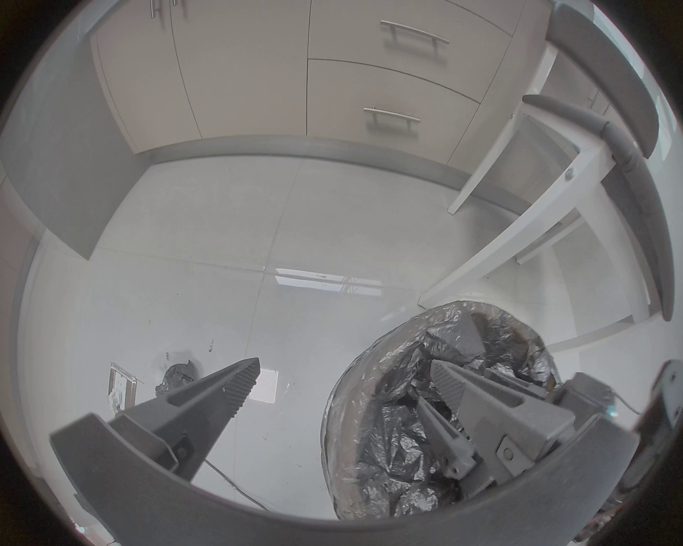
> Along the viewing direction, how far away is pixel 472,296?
434 mm
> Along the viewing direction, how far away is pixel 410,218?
518 mm
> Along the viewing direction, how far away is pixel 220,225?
435 mm
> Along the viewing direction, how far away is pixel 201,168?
530 mm
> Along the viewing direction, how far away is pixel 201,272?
377 mm
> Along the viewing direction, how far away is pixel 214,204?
463 mm
